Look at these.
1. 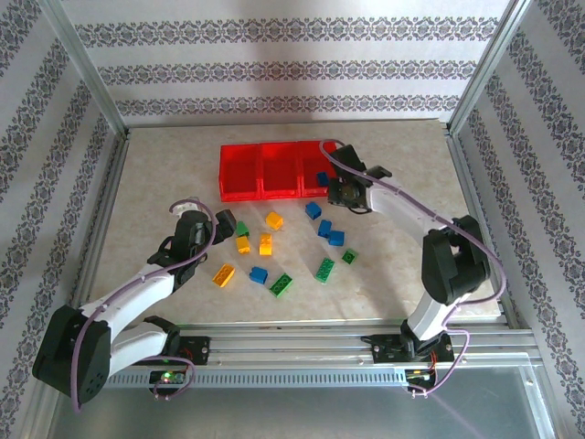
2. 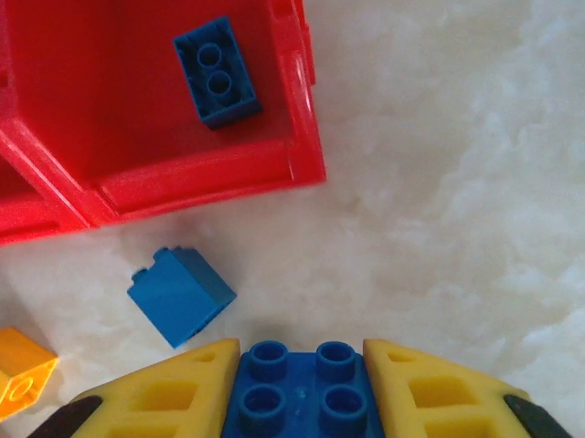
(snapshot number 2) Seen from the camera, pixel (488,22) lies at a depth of 191 millimeters.
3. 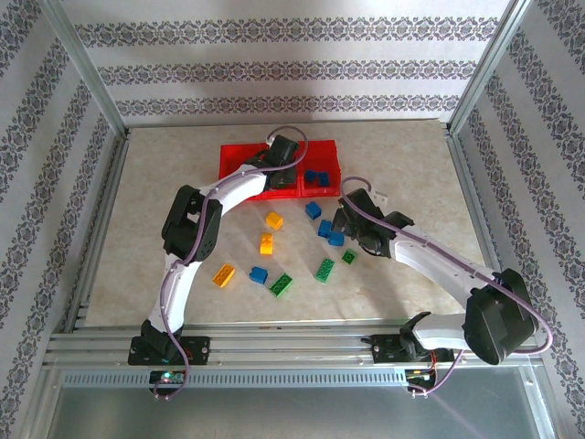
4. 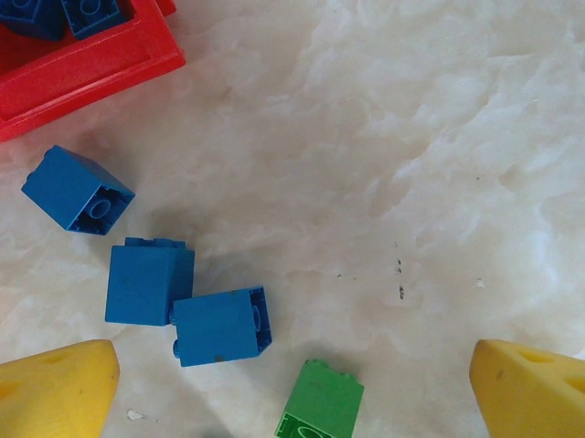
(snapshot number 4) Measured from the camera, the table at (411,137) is 199 millimeters away.
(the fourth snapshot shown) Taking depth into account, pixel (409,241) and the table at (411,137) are 58 millimeters apart.
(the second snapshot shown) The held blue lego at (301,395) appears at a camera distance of 80 millimeters.
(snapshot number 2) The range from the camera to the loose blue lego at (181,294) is 176 millimeters.
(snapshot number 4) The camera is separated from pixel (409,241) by 192 millimeters.
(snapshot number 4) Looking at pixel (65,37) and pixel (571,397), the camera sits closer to pixel (571,397).
